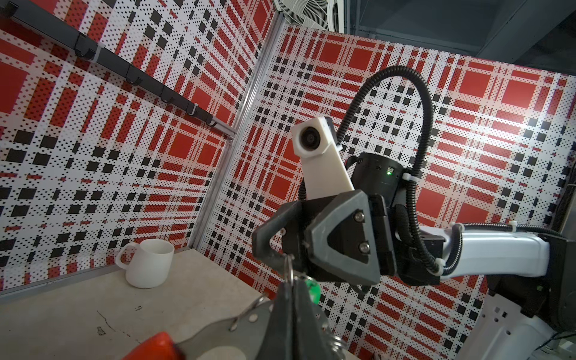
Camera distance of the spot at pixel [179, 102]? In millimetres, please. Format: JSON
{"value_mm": 536}
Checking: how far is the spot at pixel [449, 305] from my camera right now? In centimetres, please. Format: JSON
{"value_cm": 59.0}
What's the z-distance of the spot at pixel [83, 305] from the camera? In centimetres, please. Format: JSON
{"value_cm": 40.8}
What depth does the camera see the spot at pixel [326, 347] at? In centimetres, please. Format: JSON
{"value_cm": 6.3}
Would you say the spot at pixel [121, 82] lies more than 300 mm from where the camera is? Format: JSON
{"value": true}
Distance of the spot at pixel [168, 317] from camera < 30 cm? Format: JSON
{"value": false}
